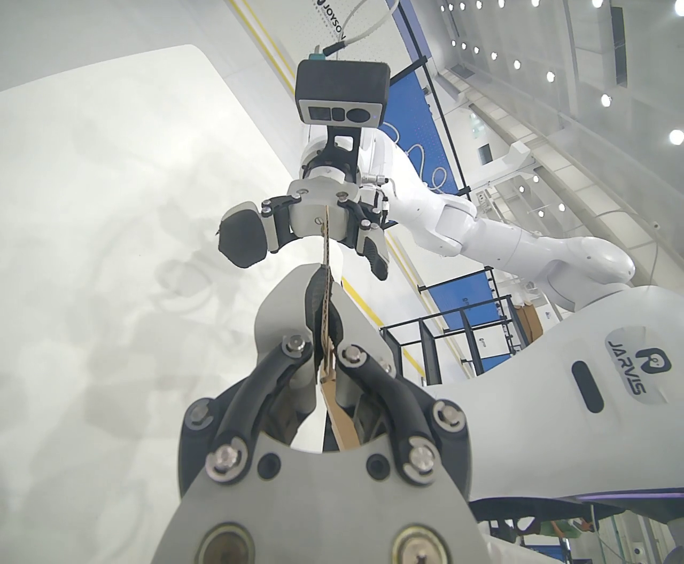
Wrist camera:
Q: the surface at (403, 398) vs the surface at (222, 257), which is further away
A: The surface at (222, 257) lies farther out.
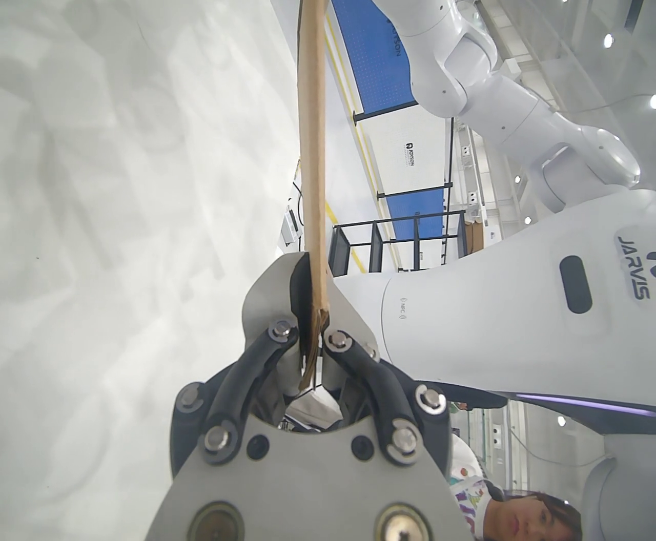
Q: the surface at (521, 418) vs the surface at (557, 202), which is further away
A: The surface at (521, 418) lies farther out.
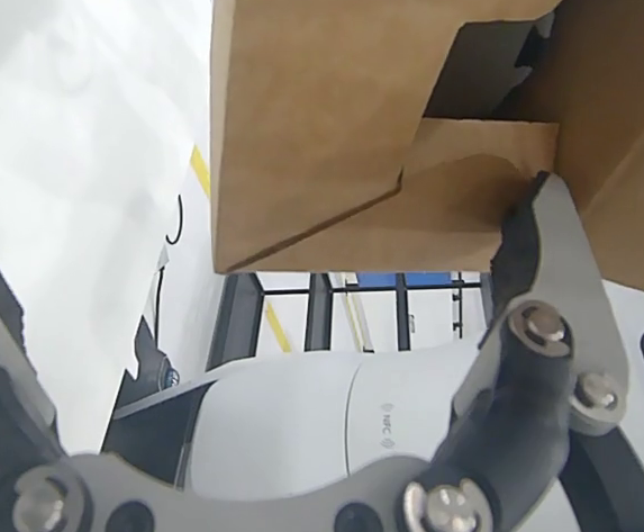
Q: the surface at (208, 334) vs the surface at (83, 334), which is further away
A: The surface at (208, 334) lies farther out.
